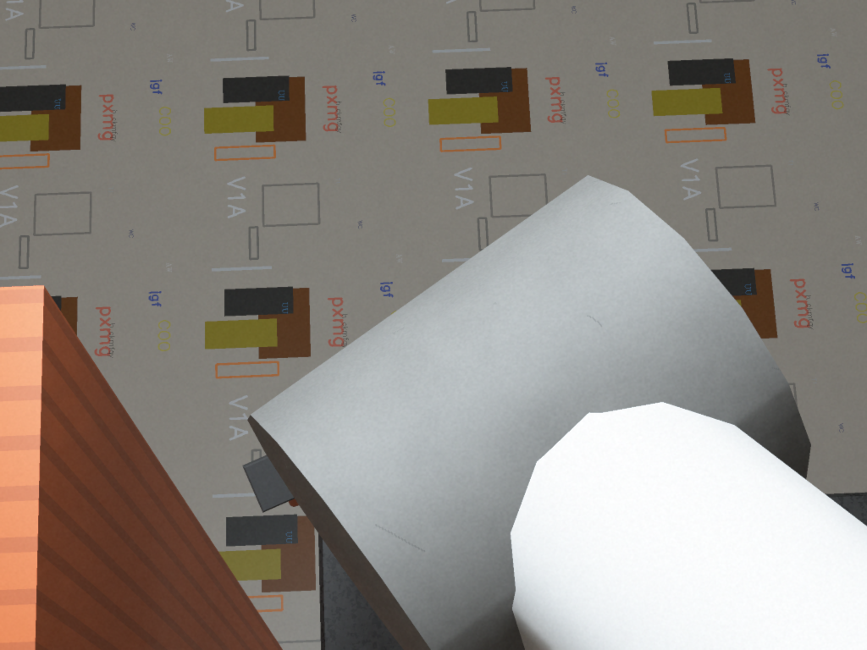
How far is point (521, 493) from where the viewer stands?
1.257 ft

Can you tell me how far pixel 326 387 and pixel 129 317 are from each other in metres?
1.399

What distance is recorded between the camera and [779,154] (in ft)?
5.988

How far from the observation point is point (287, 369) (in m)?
1.759

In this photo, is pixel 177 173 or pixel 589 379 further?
pixel 177 173

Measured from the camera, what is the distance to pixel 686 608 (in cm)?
35.1

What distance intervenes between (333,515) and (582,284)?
0.245 feet

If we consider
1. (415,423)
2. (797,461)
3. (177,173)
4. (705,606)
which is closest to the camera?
(705,606)

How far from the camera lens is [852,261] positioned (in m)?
1.791

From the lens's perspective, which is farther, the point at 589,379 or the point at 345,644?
the point at 345,644

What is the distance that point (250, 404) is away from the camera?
174.8 cm

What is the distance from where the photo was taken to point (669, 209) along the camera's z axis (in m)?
1.808

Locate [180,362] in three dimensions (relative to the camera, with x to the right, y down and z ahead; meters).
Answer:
(-0.247, 0.037, 1.761)

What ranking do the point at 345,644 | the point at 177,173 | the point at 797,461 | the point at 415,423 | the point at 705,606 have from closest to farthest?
the point at 705,606 → the point at 415,423 → the point at 797,461 → the point at 345,644 → the point at 177,173

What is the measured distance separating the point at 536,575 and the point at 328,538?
82 mm

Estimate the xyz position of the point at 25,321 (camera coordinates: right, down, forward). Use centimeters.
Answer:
(-11.8, -0.1, 52.1)

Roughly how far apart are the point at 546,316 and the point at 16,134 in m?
1.519

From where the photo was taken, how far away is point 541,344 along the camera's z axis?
1.283ft

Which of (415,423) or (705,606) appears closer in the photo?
(705,606)

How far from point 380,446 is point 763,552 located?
0.085m

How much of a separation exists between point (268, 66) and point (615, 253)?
4.893 feet

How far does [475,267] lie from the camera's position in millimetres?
417

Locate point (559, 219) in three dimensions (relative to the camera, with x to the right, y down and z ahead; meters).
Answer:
(0.029, -0.024, 0.416)
